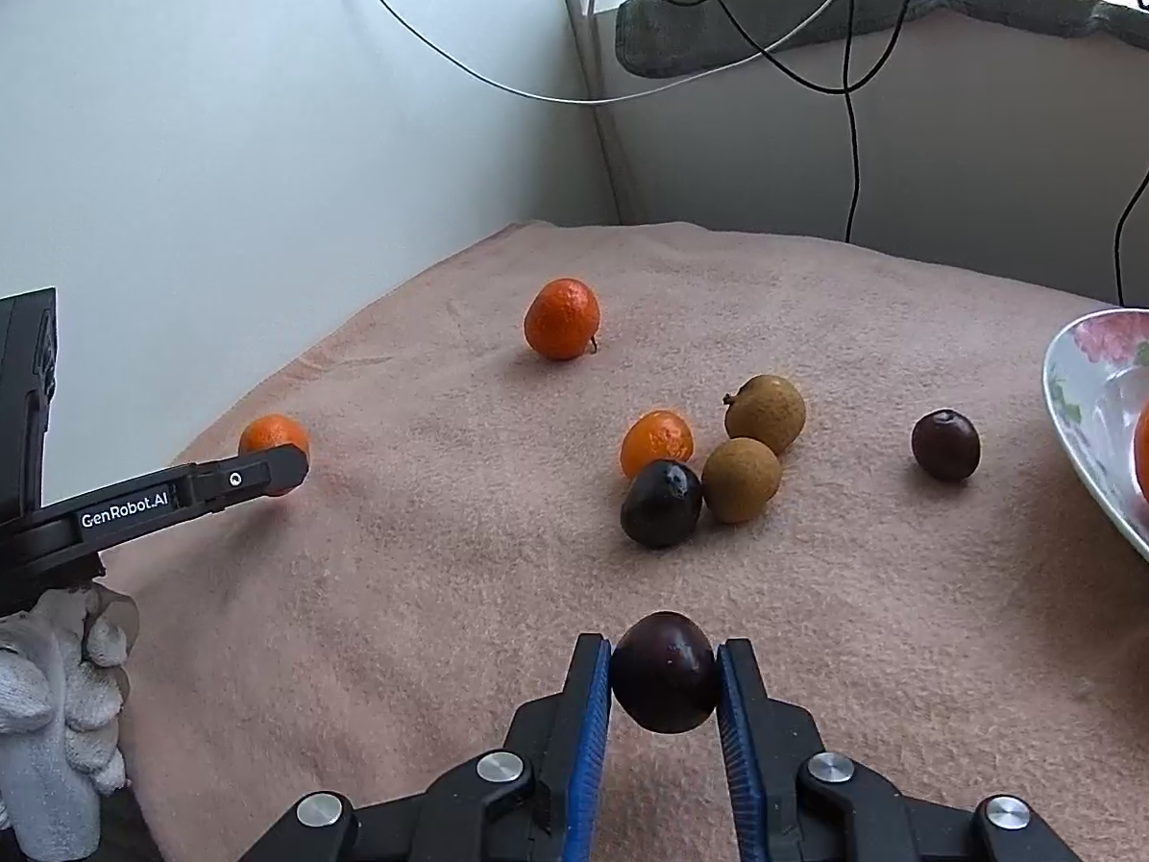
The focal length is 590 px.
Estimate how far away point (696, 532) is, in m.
0.191
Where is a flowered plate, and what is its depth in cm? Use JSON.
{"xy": [1095, 380], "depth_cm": 17.7}
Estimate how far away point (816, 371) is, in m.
0.243
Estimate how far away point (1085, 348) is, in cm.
18.1
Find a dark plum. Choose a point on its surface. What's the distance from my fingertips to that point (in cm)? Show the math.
Where the fingertips would meet: pixel (660, 667), depth ≈ 12.9 cm
Dark plum: pixel (665, 673), depth ≈ 10.6 cm
Ahead = object depth - fingertip depth = 10.6 - 12.9 = -2.3 cm
Right of the fingertips ≈ 0.1 cm
Down from the fingertips ≈ -0.5 cm
Straight-line distance = sqrt(ahead^2 + right^2 + down^2) = sqrt((-2.3)^2 + 0.1^2 + (-0.5)^2) = 2.4 cm
